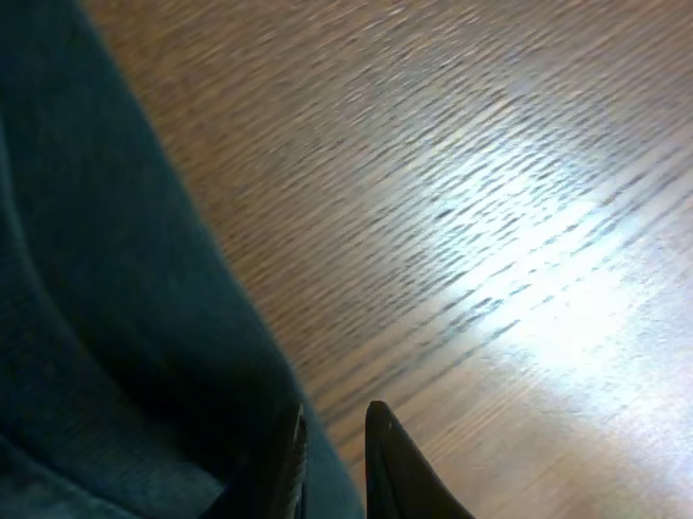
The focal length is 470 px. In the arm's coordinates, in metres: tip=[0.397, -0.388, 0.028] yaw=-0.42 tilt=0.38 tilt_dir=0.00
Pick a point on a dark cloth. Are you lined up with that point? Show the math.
Dark cloth: pixel (87, 384)
Where the gripper would land: (293, 347)
Gap right in the image ~ -0.050 m
Gap up in the image ~ 0.000 m
Image right, in the arm's axes = (cos(yaw), sin(yaw)) = (cos(-0.42), sin(-0.42)) = (0.913, -0.408)
Image up, in the arm's axes = (-sin(yaw), cos(yaw)) = (0.408, 0.913)
Move = gap right * image right + gap up * image up = -0.050 * (0.913, -0.408) + 0.000 * (0.408, 0.913) = (-0.046, 0.020) m
New position = tip + move = (0.397, -0.388) + (-0.046, 0.020) = (0.351, -0.368) m
Distance to move = sqrt((-0.046)**2 + 0.020**2) = 0.050 m
Lined up (within 0.02 m)? 0.050 >= 0.02, so no
